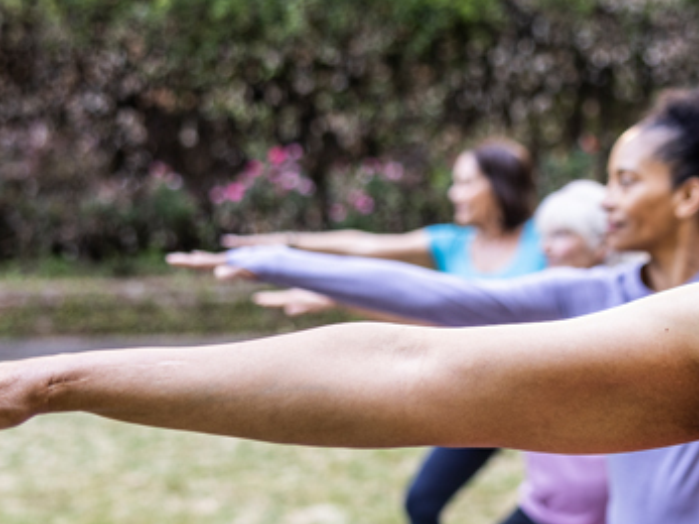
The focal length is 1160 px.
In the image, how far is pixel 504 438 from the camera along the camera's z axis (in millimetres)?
1629

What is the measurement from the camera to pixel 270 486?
5.93 m

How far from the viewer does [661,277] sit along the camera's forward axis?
306 centimetres

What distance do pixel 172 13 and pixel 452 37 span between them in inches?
104

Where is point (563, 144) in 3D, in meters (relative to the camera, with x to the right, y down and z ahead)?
(2.15, -1.19, 11.55)

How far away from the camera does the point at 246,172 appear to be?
459 inches

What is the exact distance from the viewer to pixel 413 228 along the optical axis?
11.0 metres

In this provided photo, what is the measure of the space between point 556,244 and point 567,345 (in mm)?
2479

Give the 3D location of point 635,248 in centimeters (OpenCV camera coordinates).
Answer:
(78, -4, 312)

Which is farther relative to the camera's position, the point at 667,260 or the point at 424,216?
the point at 424,216

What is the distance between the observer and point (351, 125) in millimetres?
11460

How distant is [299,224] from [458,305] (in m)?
8.24

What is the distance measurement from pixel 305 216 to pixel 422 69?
185 cm

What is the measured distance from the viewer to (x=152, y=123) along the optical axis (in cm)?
1210

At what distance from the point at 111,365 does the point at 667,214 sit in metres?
1.93

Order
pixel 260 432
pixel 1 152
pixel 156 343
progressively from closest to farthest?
pixel 260 432 < pixel 156 343 < pixel 1 152

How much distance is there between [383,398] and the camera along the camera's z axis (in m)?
1.58

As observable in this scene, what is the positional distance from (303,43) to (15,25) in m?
2.80

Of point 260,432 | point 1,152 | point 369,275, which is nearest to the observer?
point 260,432

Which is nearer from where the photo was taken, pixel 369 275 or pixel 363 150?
pixel 369 275

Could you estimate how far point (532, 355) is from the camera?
1.59m

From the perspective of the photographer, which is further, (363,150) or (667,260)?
(363,150)

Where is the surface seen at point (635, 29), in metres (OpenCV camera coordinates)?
(2.72, -2.23, 10.80)
